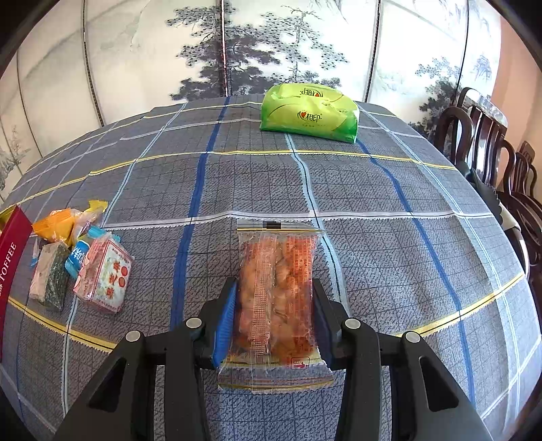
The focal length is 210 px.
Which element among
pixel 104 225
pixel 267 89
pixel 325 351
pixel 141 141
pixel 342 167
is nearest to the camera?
pixel 325 351

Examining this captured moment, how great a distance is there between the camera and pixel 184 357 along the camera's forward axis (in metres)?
0.057

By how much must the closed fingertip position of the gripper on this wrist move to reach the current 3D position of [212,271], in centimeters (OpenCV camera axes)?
(-4.1, -0.8, 0.5)

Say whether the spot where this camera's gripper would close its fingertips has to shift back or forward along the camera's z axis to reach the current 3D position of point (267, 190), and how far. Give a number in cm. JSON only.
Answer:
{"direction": "forward", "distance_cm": 5.9}

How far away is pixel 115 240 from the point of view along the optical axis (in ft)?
0.392

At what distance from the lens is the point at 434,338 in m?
0.099

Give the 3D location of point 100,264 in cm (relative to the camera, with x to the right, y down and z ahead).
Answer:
(-11.2, 2.2, 10.1)

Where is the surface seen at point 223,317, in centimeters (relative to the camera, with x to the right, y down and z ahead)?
(-2.1, 3.8, 8.3)

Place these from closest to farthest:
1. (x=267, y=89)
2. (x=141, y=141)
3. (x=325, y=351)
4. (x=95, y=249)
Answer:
1. (x=325, y=351)
2. (x=95, y=249)
3. (x=141, y=141)
4. (x=267, y=89)

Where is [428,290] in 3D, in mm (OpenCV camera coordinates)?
(121, 47, 123)

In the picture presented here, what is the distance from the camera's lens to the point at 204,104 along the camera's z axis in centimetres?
38.3

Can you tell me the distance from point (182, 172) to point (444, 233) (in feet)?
0.948

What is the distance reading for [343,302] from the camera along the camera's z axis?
123mm

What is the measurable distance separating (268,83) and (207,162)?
0.482 m

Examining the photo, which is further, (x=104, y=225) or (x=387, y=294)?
(x=104, y=225)

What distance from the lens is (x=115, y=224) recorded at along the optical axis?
16.2 cm

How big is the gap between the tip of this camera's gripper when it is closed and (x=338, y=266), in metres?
0.048

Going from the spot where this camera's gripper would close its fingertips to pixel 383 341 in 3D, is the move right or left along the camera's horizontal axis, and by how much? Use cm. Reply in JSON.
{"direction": "right", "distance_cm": 4.5}

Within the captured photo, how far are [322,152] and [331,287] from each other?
0.568 ft

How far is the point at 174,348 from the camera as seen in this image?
0.197 feet

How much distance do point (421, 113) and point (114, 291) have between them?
107.9cm

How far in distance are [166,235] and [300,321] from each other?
12.2 centimetres

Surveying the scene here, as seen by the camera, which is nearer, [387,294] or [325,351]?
[325,351]

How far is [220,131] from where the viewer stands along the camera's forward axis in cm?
27.7

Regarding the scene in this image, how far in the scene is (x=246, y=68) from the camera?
1.545ft

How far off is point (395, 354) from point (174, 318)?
4.78 inches
